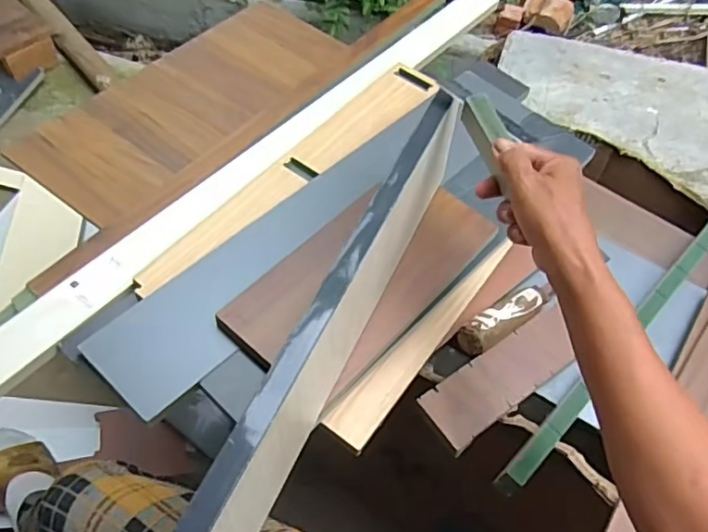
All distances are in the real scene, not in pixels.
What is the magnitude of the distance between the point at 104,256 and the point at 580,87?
1.358 metres

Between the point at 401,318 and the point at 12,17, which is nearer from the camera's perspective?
the point at 401,318

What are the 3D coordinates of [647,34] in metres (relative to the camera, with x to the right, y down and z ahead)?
(0.872, -0.687, 1.711)

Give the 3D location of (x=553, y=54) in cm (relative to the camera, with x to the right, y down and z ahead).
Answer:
(54.5, -57.7, 157.4)

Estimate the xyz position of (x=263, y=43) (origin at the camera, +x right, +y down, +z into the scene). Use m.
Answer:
(-0.128, -0.315, 0.825)

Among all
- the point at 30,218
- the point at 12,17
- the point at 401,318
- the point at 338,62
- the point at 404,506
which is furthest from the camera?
the point at 12,17

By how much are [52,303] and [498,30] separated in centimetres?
159.5

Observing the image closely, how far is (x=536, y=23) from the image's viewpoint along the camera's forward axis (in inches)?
68.17

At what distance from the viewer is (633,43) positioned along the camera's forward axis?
67.22 inches

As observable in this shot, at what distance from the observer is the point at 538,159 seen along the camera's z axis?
0.436 m

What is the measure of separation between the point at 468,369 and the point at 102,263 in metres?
0.376

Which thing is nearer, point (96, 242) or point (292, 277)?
point (292, 277)

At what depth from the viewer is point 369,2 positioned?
1575 millimetres

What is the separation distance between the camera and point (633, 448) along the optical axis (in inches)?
13.99

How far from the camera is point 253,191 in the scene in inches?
24.84

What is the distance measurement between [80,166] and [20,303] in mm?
193

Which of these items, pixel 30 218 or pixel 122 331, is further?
pixel 30 218

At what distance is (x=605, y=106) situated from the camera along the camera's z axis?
4.926 ft

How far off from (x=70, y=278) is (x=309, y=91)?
14.80 inches

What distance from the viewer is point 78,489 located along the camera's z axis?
0.436 meters

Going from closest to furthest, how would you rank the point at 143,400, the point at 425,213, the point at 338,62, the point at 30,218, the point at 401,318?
the point at 143,400
the point at 401,318
the point at 425,213
the point at 338,62
the point at 30,218

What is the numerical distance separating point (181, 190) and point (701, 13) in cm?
176.3

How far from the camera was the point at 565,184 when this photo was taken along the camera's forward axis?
0.403m
